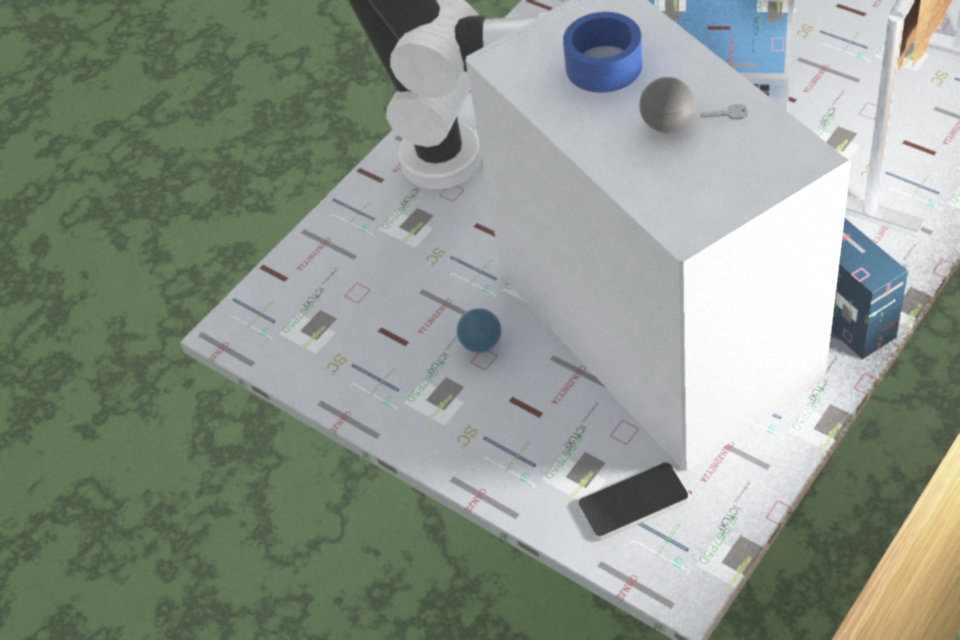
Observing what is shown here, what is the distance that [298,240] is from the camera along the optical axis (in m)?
2.32

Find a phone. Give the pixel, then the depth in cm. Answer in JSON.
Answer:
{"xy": [633, 500], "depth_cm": 193.7}

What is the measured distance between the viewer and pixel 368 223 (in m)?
2.32

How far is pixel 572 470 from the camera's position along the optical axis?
78.27 inches

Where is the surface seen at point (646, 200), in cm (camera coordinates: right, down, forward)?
(19.6, -14.1, 168.7)

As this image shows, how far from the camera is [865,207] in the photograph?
2190mm

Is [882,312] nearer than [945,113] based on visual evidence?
Yes

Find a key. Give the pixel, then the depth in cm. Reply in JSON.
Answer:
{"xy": [731, 112], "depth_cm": 175.5}

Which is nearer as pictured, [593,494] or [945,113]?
[593,494]

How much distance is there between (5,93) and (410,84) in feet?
6.63

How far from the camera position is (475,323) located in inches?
82.14

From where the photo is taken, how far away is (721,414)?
1917 millimetres

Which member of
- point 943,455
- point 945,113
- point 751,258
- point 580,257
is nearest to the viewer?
point 751,258

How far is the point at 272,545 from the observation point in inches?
109.94

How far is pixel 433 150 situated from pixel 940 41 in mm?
875

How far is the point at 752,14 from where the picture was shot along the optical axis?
235.9 cm

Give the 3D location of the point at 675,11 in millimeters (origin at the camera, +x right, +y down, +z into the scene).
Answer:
(325, -512, 2382)

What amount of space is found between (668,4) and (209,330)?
922mm

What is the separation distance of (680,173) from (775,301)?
0.22 meters
